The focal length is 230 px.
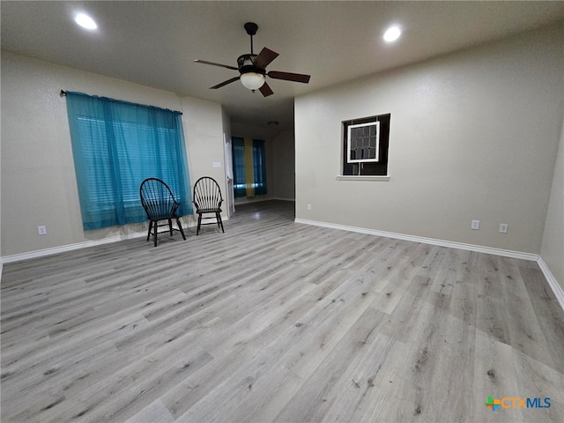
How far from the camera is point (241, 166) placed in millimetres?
7664

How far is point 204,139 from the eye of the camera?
14.9ft

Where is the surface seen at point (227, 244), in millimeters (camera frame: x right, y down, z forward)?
(-813, 496, 3387)

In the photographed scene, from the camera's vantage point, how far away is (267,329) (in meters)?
1.56

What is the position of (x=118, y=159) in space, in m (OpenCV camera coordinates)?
(-2.54, -0.82, 3.51)

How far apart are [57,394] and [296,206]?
413 centimetres

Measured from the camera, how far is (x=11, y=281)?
2307 millimetres

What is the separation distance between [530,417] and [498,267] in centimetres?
198

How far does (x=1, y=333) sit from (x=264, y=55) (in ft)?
9.64

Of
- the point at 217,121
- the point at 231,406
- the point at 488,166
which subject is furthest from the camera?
the point at 217,121

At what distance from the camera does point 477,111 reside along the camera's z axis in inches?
110

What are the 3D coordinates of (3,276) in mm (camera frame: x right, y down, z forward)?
(-3001, 699, 2438)

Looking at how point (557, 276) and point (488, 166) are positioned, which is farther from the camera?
point (488, 166)

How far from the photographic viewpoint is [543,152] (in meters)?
2.48

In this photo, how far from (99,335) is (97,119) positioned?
3186mm

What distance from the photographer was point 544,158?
2484 mm

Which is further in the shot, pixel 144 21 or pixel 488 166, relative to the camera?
pixel 488 166

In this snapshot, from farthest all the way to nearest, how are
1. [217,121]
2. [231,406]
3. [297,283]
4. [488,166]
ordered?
[217,121] → [488,166] → [297,283] → [231,406]

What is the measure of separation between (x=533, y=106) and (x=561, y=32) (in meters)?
0.69

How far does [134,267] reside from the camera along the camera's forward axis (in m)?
2.61

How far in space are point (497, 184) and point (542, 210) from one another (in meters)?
0.48

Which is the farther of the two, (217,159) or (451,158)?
(217,159)

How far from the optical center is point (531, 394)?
1079 mm
